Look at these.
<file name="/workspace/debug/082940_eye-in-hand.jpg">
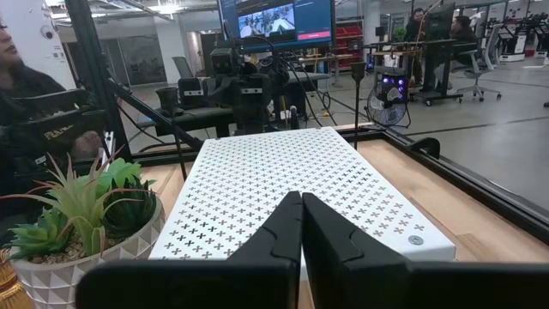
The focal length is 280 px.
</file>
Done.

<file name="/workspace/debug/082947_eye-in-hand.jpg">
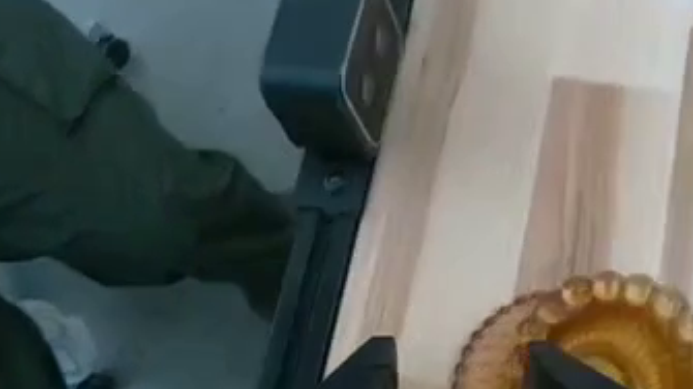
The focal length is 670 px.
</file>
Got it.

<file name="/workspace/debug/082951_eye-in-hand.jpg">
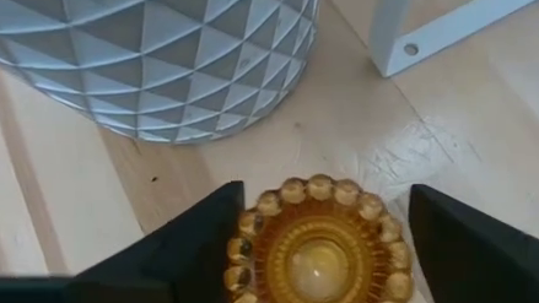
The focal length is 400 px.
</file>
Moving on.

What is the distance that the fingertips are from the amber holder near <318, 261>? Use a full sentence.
The distance from the fingertips to the amber holder near <318, 261> is 28 mm.
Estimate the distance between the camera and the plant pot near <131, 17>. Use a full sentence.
As far as I can tell, the plant pot near <131, 17> is 89 mm from the camera.
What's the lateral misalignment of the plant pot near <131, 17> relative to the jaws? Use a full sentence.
The side-to-side move that centers the gripper on the plant pot near <131, 17> is 46 mm left.
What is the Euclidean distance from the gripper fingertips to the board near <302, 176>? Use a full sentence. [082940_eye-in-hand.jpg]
The gap from the gripper tips to the board near <302, 176> is around 199 mm.
